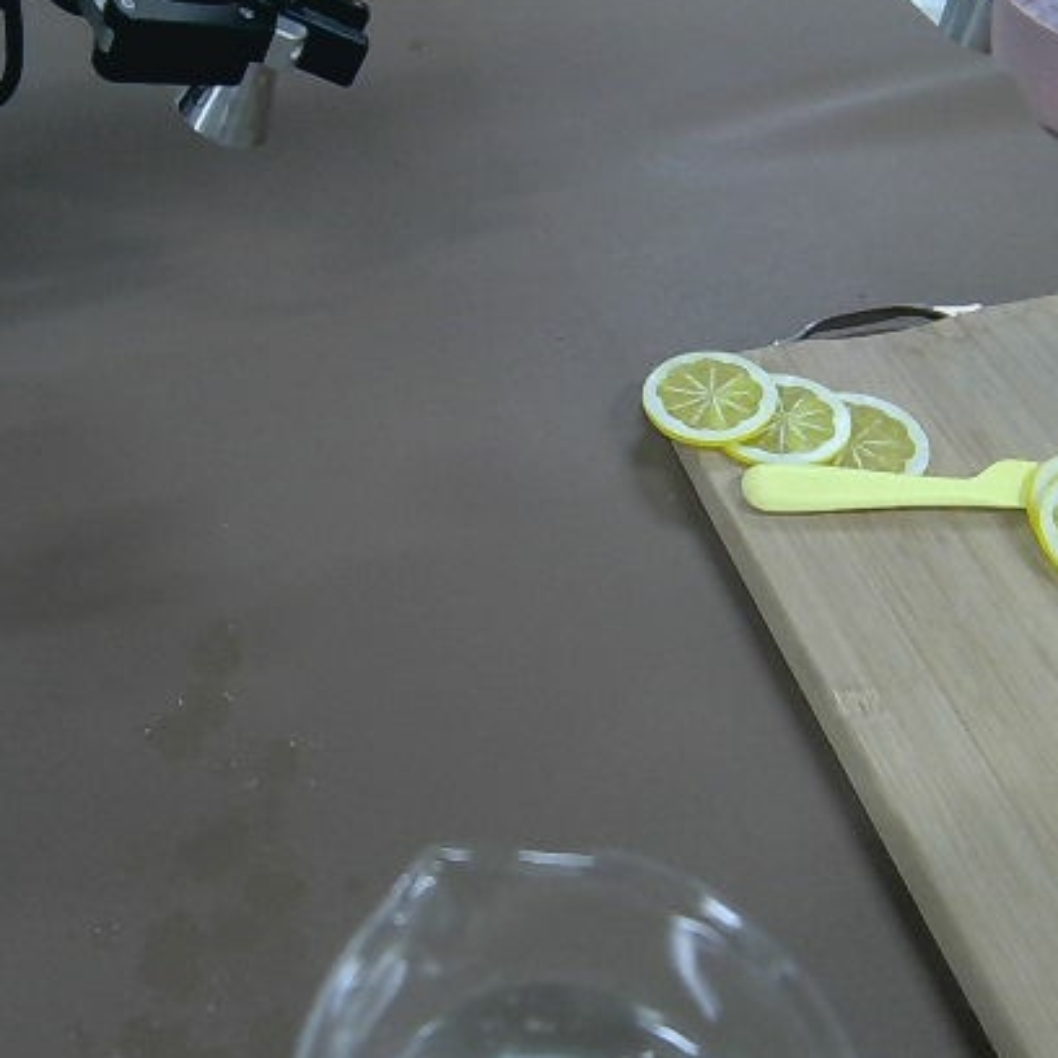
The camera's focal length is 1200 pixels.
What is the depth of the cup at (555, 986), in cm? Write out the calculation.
Physical span ≈ 15.6 cm
Opposite edges: (322, 986), (812, 986)
Span in pixels = 812 − 322 = 490 px
Distance = focal length × physical span / span in pixels = 1200 × 15.6 / 490 = 38.2 cm
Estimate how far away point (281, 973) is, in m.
0.385
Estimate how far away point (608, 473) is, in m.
0.529
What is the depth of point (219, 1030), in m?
0.373
